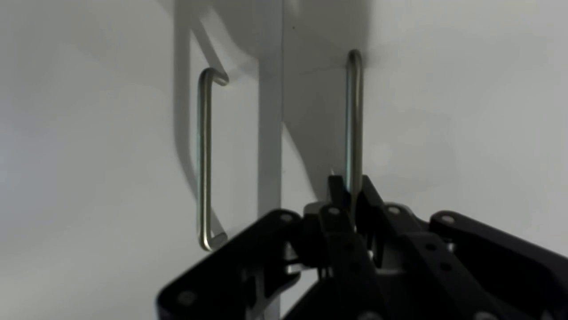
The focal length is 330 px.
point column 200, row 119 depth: 7 in
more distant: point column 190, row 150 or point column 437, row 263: point column 190, row 150
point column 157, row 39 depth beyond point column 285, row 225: 4 in
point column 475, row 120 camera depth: 7 in
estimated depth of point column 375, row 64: 7 in
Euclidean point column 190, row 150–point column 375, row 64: 5 in
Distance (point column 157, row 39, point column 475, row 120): 7 in
